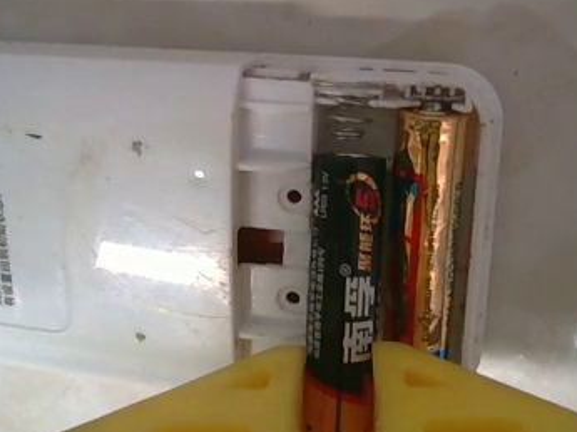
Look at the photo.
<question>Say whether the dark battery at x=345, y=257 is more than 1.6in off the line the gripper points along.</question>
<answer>no</answer>
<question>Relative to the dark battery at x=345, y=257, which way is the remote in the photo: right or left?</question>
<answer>left</answer>
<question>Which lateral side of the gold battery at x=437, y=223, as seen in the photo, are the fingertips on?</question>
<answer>left</answer>
